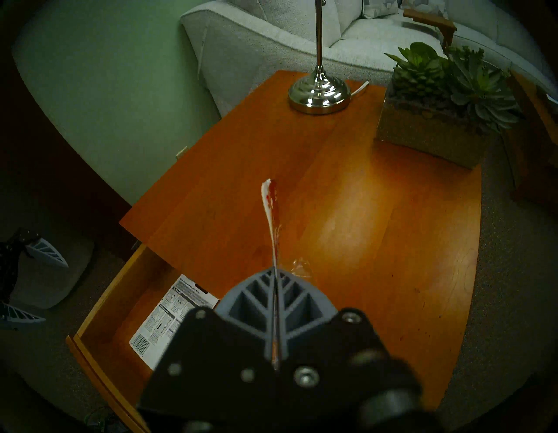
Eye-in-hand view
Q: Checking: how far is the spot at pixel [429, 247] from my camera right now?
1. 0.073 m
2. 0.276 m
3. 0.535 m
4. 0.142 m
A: 2.
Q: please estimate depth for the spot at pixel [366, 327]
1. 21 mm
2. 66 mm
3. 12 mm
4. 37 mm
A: 2.
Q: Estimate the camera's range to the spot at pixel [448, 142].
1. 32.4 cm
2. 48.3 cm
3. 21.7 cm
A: 1.
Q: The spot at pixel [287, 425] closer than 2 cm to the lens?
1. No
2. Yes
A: 1.
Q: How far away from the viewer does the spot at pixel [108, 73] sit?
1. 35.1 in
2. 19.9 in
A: 2.
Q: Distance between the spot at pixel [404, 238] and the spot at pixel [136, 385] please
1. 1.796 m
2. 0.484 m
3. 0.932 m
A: 2.
